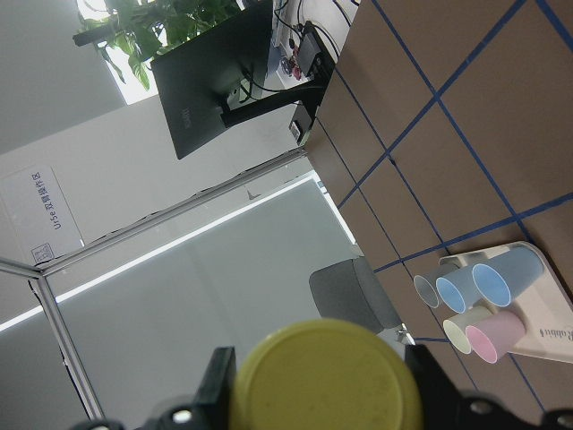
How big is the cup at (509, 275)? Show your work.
Actual size: about 10.5 cm
Edges: (479, 291), (540, 260)
Size in the image = sqrt((540 - 479)^2 + (291 - 260)^2) = 68 px
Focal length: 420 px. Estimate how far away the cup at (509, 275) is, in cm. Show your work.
Distance from the camera = focal length * actual size / size in the image = 420 * 10.5 / 68 = 64.9 cm
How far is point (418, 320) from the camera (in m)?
1.207
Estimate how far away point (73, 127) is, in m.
2.575
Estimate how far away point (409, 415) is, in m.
0.112
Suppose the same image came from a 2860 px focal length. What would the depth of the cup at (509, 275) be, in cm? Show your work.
Distance from the camera = focal length * actual size / size in the image = 2860 * 10.5 / 68 = 441.6 cm
